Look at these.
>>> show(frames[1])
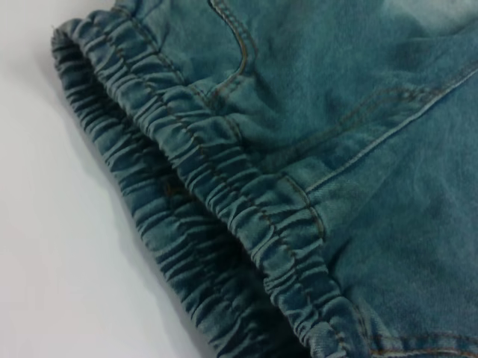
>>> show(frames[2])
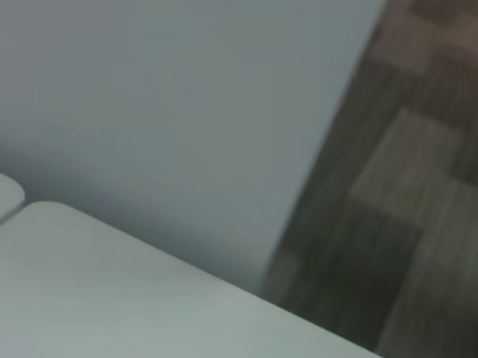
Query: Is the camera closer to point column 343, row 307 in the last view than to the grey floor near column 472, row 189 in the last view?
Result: yep
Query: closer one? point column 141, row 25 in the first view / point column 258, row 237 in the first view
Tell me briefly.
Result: Point column 258, row 237 in the first view is the nearer one.
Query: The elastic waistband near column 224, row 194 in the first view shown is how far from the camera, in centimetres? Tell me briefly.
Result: 21 cm, roughly.
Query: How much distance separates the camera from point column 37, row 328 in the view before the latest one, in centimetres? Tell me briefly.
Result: Depth: 18 cm.
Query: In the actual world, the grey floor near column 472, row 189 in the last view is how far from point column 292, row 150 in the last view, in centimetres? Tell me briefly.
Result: Roughly 236 cm in a straight line.
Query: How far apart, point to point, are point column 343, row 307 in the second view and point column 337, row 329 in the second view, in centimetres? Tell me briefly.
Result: approx 9 cm
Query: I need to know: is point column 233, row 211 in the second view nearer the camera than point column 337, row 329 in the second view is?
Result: yep
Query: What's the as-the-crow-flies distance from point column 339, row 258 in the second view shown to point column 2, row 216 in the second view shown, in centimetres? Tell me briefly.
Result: Looks like 170 cm.
